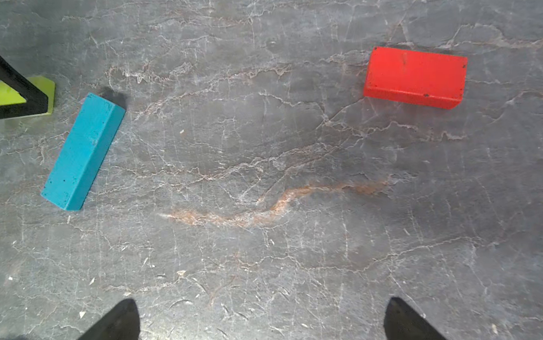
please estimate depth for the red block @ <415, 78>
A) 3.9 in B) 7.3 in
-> B) 7.3 in
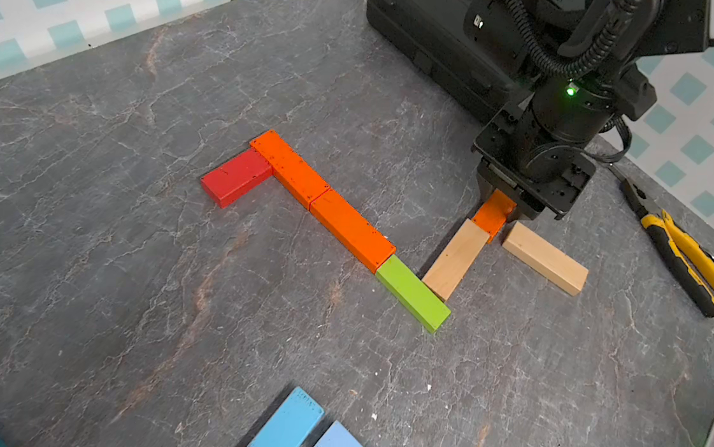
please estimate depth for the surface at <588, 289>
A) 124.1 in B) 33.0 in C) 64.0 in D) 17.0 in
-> D) 17.0 in
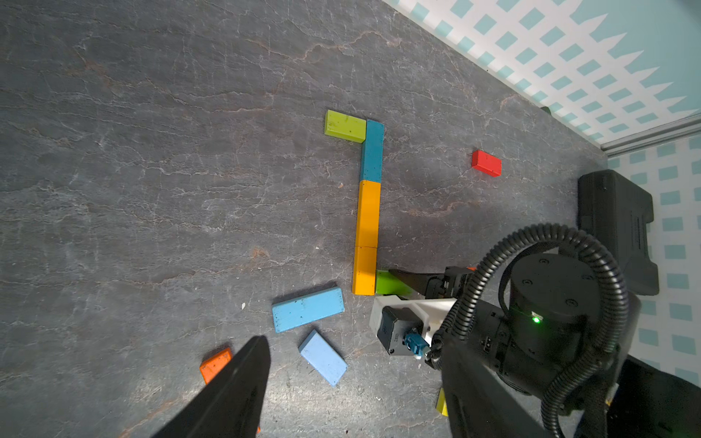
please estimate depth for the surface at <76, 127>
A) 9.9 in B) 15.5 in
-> A) 9.9 in
